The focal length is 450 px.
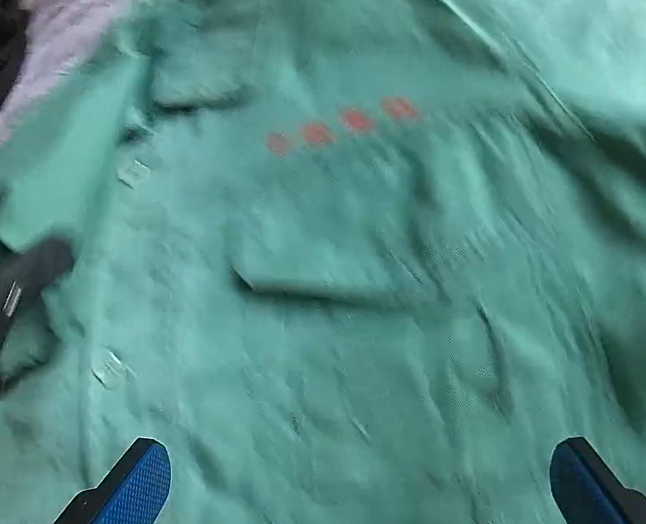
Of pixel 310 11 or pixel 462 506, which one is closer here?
pixel 462 506

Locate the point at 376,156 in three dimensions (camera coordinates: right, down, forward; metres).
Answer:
(0.023, -0.047, 0.195)

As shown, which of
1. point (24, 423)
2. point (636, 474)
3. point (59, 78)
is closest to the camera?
point (636, 474)

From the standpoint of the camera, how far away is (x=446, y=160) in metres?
0.185

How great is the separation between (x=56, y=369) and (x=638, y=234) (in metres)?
0.299

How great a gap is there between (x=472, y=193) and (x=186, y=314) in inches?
5.47

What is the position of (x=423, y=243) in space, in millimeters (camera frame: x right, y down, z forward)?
(40, -8, 178)

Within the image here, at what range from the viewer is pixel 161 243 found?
0.749 feet

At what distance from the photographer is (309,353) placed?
0.175 m

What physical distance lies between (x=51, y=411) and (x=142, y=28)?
27.8cm

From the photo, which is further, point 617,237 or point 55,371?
point 55,371

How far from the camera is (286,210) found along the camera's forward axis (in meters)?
0.204

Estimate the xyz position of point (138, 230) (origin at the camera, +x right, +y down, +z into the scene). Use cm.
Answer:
(-10.2, -1.9, 23.5)

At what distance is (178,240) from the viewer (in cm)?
22.5

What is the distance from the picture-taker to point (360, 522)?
0.134 m

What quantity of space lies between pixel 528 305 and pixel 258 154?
142 mm

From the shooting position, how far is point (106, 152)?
259mm

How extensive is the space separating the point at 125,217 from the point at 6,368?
0.126m

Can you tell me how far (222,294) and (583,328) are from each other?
152 millimetres

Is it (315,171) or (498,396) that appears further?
(315,171)

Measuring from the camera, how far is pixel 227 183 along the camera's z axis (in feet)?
0.721

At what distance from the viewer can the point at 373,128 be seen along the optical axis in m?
0.201

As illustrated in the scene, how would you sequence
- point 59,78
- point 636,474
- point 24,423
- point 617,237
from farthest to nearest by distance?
point 59,78 → point 24,423 → point 617,237 → point 636,474
